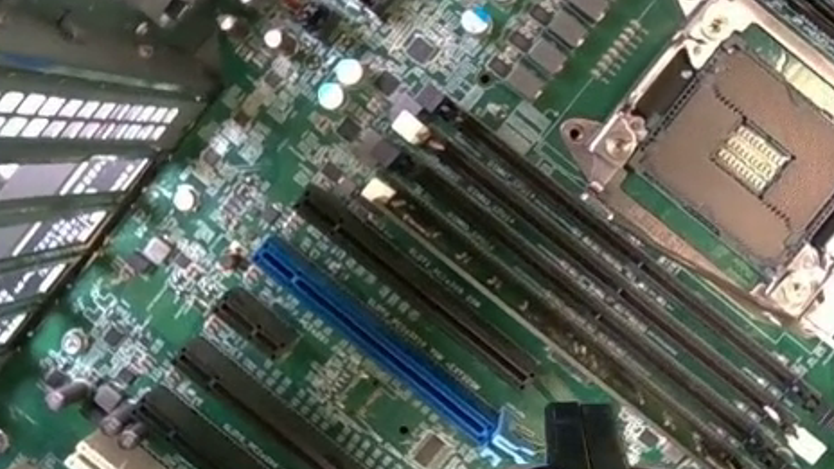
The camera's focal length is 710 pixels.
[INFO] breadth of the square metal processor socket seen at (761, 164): 5.8 centimetres
